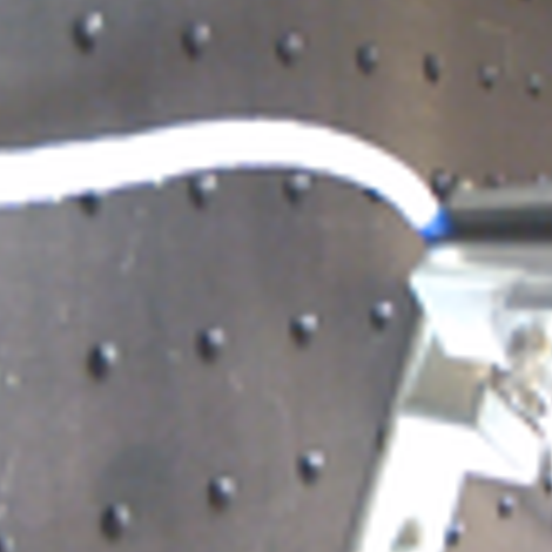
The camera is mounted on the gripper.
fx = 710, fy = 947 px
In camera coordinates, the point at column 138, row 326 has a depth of 5.5 in.
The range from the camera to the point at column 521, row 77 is 8.4 in.
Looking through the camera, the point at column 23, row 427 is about 5.0 in away.
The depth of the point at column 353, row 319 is 6.8 in.
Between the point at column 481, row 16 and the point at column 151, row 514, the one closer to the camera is the point at column 151, row 514.
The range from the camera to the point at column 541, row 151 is 8.6 in.
